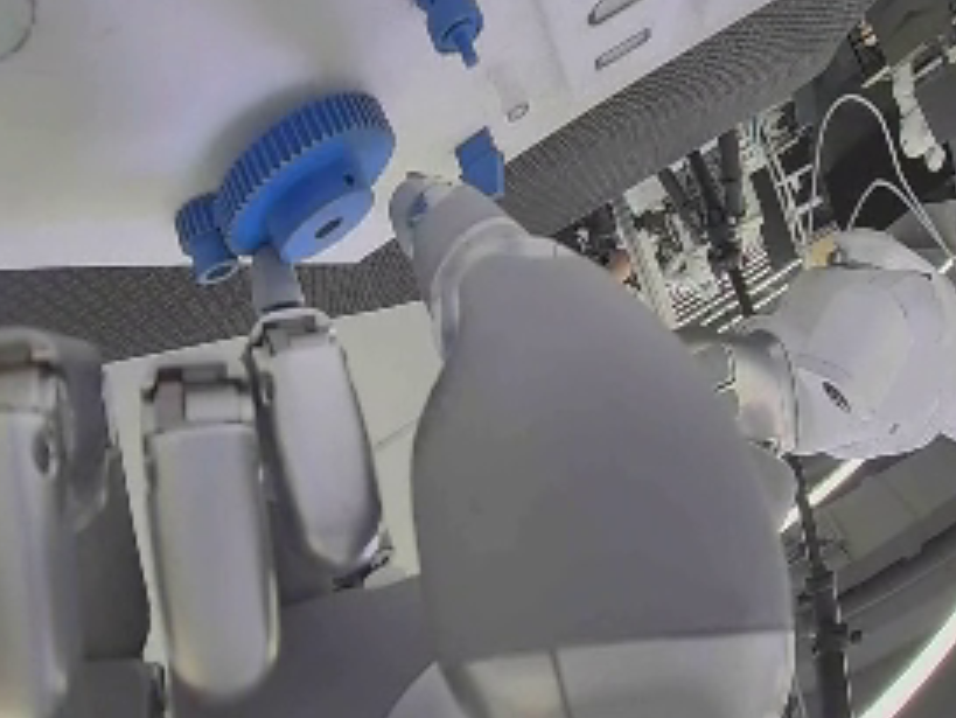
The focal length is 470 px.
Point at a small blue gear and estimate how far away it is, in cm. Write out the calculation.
Location: (313, 173)
Edge pixels: (228, 240), (388, 120)
Apparent size = √((388 − 228)² + (240 − 120)²) = 200 px
True size ≈ 6.0 cm
Distance = focal length × true size / apparent size = 470 × 6.0 / 200 = 14.1 cm
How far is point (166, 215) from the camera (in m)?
0.159
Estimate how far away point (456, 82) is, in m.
0.168
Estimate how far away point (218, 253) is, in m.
0.161
